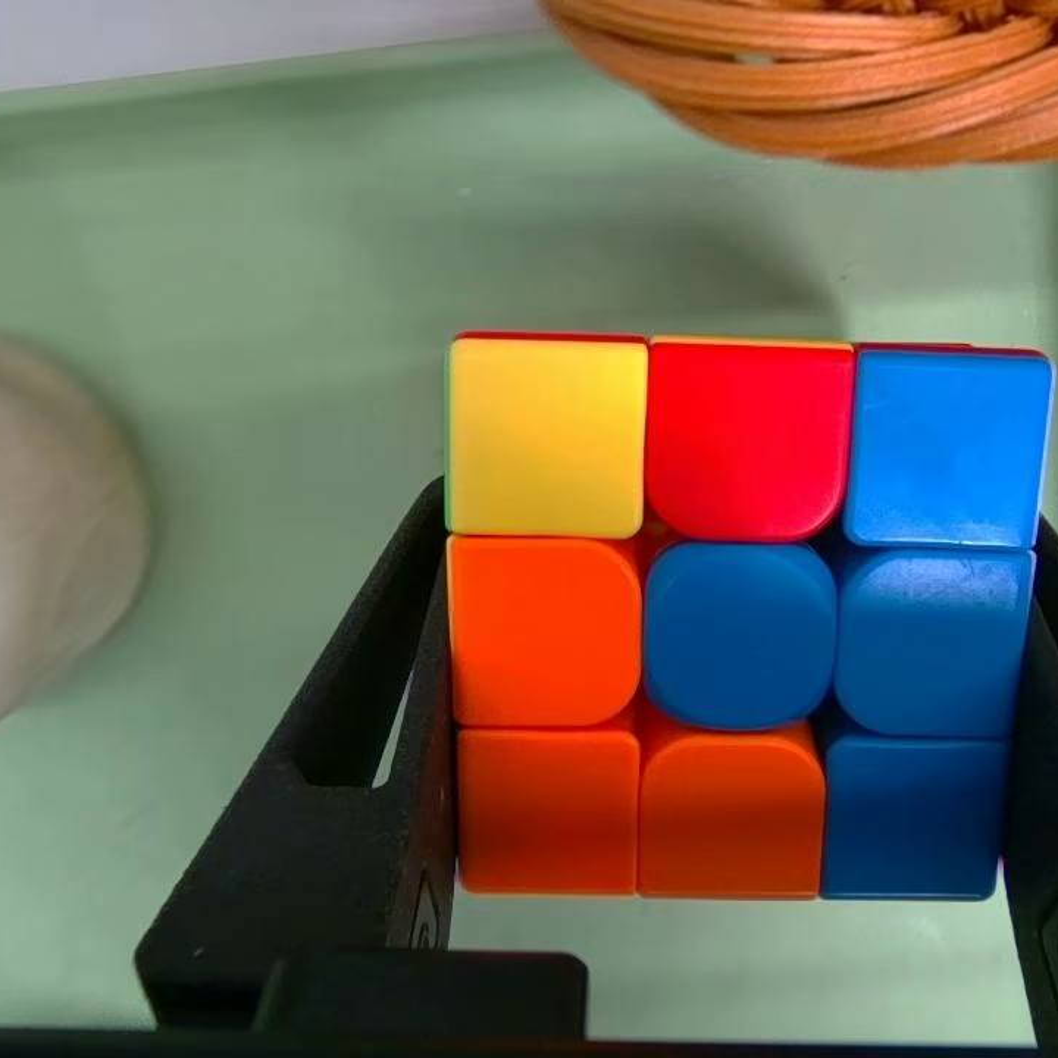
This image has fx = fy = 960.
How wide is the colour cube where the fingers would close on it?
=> roughly 5.8 centimetres
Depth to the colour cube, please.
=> roughly 9.7 centimetres
